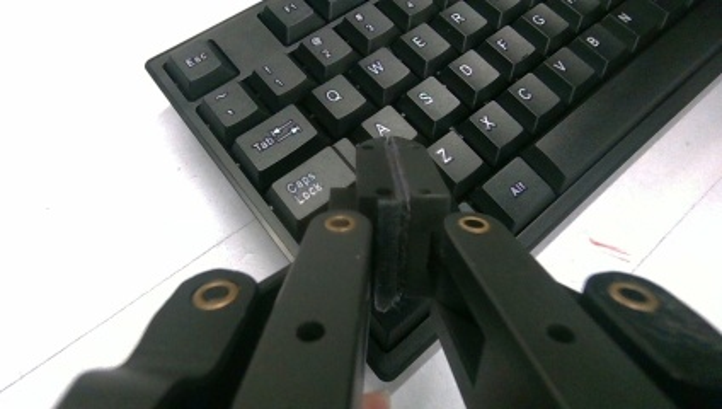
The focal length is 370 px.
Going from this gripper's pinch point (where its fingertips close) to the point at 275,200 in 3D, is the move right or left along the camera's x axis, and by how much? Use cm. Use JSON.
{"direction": "left", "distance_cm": 2.9}

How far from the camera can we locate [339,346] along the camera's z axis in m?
0.05

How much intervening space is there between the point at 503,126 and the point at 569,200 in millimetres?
30

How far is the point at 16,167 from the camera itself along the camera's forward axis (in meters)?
0.12

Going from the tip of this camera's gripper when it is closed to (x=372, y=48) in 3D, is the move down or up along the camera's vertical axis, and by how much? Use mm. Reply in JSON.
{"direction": "up", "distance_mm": 50}

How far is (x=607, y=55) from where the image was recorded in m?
0.13

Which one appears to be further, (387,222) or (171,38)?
(171,38)

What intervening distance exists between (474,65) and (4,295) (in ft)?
0.53

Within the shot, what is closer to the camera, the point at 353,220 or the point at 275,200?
the point at 353,220

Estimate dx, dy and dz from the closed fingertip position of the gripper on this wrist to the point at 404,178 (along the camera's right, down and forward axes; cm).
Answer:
(0.5, -0.1, -2.7)

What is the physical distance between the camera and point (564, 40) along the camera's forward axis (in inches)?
5.33

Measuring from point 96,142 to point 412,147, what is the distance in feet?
0.37

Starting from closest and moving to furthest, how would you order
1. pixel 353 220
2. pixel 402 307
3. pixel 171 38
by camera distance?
pixel 353 220, pixel 402 307, pixel 171 38

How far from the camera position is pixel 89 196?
0.398 ft

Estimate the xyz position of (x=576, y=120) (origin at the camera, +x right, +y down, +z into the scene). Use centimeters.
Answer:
(7.0, -2.8, 12.0)

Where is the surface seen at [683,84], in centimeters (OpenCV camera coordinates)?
(11.5, -4.3, 13.1)

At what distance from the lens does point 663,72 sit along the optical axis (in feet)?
0.42

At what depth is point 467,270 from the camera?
0.201 feet

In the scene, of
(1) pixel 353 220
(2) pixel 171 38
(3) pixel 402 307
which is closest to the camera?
(1) pixel 353 220

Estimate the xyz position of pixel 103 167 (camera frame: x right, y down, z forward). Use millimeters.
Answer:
(-88, -13, 126)

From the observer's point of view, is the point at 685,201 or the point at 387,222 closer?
the point at 387,222

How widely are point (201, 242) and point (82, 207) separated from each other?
0.04m

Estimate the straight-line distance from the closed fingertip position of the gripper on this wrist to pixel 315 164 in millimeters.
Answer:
19

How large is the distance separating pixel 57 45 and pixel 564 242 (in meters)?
0.20

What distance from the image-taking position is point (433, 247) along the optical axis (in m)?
0.08

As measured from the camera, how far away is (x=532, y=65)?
132mm

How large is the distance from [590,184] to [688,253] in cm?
4.4
